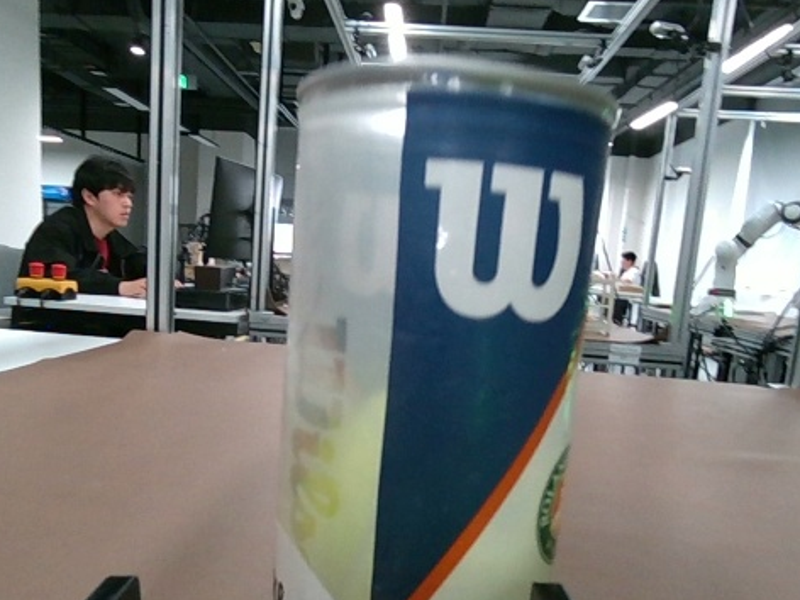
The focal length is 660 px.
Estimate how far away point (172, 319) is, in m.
1.250
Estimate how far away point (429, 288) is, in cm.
13.2
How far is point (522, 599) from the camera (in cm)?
14.9
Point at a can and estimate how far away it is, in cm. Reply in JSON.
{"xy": [451, 172], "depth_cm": 12.8}
